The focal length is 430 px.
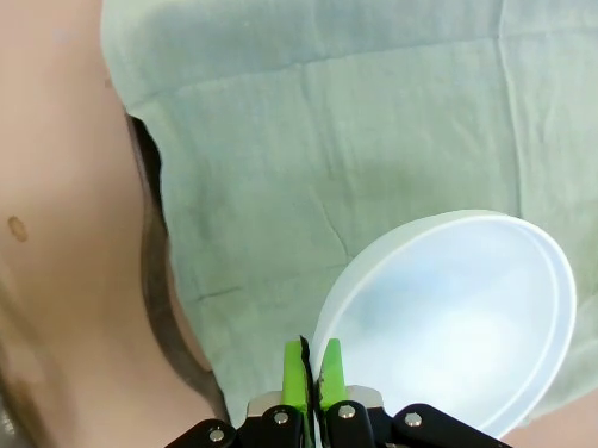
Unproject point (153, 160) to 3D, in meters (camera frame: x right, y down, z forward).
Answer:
(-0.066, -0.028, 0.186)

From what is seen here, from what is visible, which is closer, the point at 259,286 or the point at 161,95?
the point at 161,95

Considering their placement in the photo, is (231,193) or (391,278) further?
(231,193)

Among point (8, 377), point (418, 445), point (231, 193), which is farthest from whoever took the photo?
point (8, 377)

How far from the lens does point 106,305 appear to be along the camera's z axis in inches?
9.03

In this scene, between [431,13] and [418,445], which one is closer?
[418,445]

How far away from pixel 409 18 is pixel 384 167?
0.077 m

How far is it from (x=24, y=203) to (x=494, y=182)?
265 millimetres

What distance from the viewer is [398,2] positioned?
18.3 centimetres

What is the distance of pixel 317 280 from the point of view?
22.9cm

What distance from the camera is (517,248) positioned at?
0.541ft

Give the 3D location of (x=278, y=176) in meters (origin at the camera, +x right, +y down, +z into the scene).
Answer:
(-0.010, -0.023, 0.211)

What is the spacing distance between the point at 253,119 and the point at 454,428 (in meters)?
0.156

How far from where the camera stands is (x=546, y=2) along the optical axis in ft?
0.626

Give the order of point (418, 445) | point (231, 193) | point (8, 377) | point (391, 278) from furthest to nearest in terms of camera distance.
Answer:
point (8, 377)
point (231, 193)
point (391, 278)
point (418, 445)

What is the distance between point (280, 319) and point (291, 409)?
0.390 ft

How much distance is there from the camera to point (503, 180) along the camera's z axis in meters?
0.227

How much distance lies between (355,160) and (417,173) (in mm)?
35

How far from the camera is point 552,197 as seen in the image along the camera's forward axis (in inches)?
9.17

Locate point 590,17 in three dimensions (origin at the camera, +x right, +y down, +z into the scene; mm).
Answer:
(177, -123, 198)

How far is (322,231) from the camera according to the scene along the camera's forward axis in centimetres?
22.2

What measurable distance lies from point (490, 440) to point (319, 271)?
14.2 cm

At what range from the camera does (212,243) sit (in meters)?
0.210
